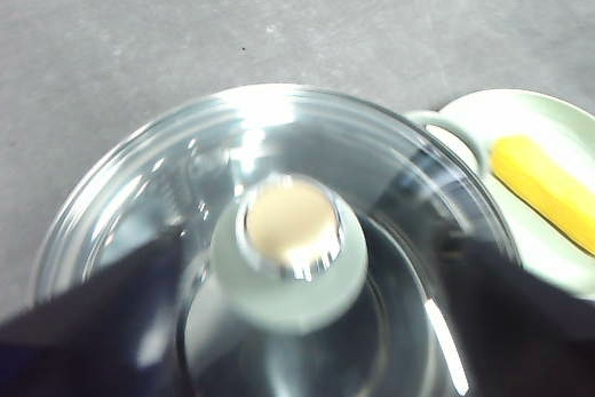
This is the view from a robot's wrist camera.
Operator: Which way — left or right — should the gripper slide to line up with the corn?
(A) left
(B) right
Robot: B
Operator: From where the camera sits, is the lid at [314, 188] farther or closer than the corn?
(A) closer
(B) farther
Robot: A
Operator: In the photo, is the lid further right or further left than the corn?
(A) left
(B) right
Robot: A
